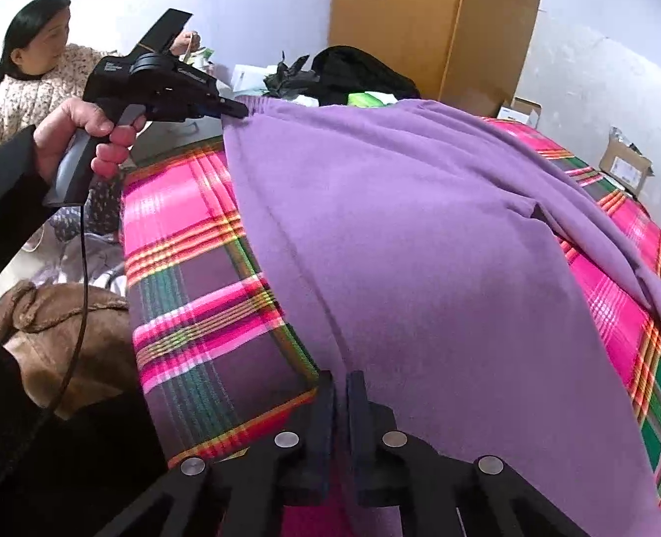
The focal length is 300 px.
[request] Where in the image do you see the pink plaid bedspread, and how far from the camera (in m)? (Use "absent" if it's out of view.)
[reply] 183,238, 0.195m
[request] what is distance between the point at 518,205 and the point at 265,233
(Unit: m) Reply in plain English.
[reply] roughly 0.209m
